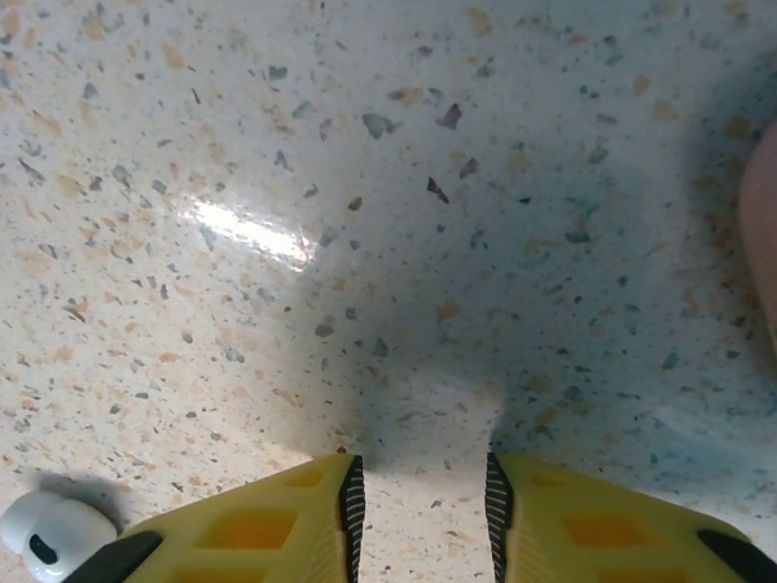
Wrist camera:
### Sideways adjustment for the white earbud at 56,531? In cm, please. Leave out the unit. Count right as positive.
-7.9

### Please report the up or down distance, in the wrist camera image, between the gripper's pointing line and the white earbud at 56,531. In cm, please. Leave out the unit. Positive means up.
-2.3

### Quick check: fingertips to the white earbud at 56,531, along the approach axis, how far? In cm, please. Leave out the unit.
0.6

